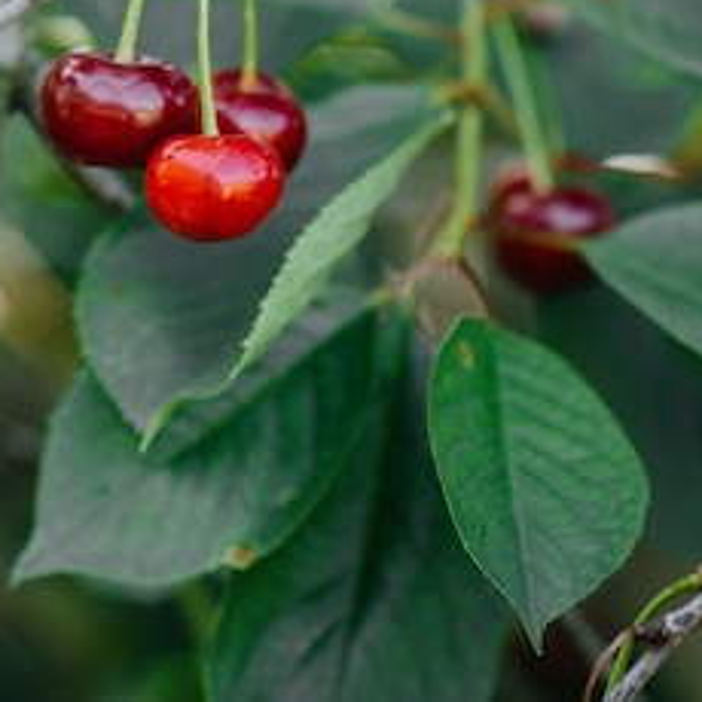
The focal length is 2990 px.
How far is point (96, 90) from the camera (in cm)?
41.4
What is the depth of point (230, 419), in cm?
43.6
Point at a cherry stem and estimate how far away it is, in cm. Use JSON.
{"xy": [206, 16], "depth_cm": 39.3}
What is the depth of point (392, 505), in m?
0.44
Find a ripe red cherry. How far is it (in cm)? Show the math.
Position in the image: (114, 108)
Edges: (38, 108), (199, 105)
Size in pixels = √((199 - 38)² + (108 - 105)²) = 161 px
Physical size ≈ 2.2 cm
Depth = focal length · physical size / size in pixels = 2990 · 2.2 / 161 = 40.9 cm
